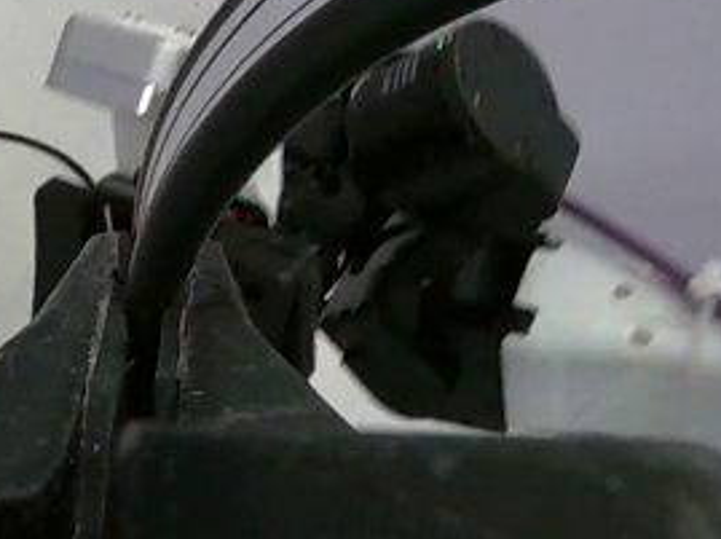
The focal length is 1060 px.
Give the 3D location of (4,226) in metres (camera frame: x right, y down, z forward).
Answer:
(-0.214, -0.025, 0.612)

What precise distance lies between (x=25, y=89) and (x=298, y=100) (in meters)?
0.607

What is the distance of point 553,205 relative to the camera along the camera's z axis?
0.370 m

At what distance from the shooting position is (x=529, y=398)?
41.2 centimetres

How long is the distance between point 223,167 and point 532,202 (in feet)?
0.887

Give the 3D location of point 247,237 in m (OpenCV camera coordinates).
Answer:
(-0.034, -0.010, 0.316)

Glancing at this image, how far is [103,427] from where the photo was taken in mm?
82

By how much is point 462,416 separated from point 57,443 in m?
0.354

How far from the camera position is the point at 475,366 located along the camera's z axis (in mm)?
408

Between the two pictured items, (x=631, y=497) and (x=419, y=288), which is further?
(x=419, y=288)

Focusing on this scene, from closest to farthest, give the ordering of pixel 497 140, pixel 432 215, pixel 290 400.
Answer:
pixel 290 400, pixel 497 140, pixel 432 215

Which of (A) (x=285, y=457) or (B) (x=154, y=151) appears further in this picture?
(B) (x=154, y=151)

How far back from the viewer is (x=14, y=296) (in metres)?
0.598

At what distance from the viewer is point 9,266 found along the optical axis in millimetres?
604

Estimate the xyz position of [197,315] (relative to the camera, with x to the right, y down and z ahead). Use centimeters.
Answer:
(-1.7, 0.5, 11.0)

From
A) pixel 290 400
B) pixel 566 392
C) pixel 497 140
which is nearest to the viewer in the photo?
pixel 290 400

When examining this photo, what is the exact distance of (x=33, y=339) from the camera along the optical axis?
3.95 inches

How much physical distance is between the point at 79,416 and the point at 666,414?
1.132ft

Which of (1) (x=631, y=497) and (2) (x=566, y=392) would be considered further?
(2) (x=566, y=392)

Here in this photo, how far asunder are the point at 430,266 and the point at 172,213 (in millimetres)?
288

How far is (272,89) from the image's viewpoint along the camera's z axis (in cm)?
10.3

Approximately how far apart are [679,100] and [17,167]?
0.447 meters

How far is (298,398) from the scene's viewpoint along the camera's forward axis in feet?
0.297
